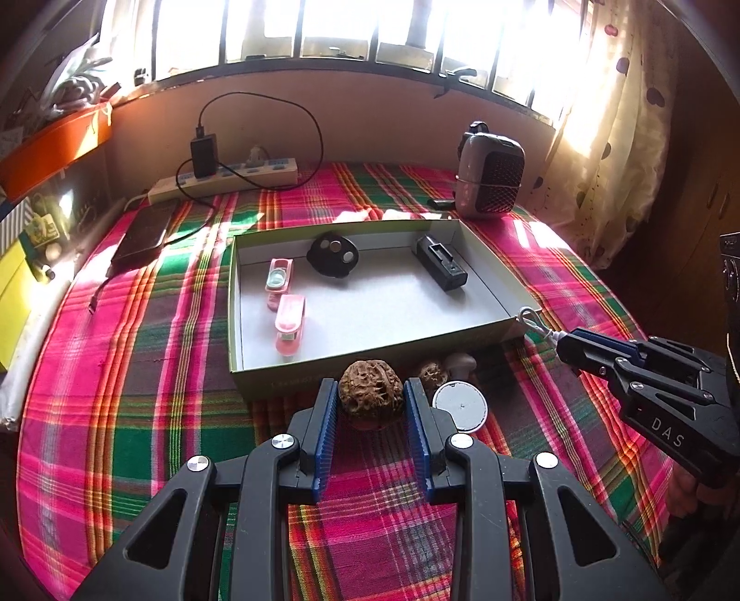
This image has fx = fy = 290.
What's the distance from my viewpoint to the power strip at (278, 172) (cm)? 37.9 centimeters
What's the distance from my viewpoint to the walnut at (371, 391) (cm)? 10.5 centimeters
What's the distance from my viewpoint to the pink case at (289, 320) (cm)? 18.3 centimeters
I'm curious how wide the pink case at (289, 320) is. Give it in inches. 0.7 inches
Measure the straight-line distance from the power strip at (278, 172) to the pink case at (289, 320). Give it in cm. 30.7 centimeters
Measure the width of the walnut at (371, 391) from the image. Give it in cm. 2.5 centimeters
